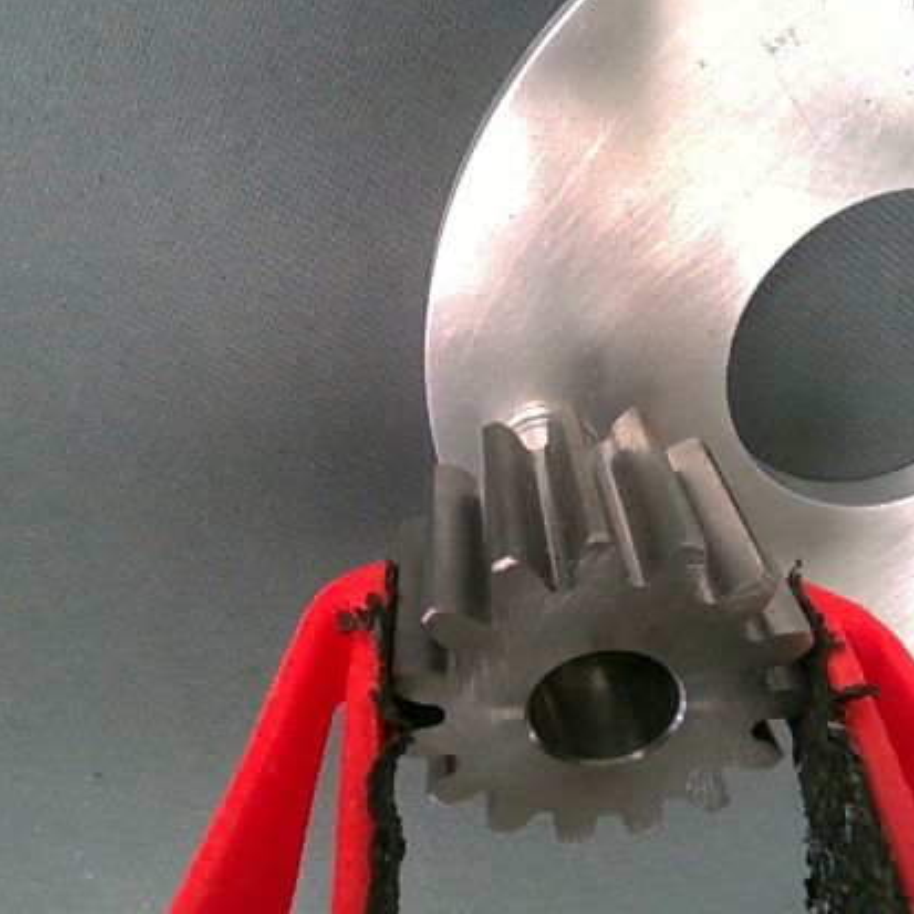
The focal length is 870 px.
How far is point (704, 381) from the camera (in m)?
0.125
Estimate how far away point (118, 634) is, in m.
0.148
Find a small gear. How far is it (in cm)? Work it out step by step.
Position in the image: (603, 636)
Opposite edges: (400, 618), (807, 632)
Apparent span = sqrt((807 - 400)^2 + (632 - 618)^2) = 407 px
Real span: about 3.9 cm
Depth = focal length * real span / apparent span = 870 * 3.9 / 407 = 8.3 cm
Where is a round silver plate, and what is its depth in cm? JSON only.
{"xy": [729, 89], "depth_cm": 10.4}
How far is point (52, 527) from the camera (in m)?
0.138
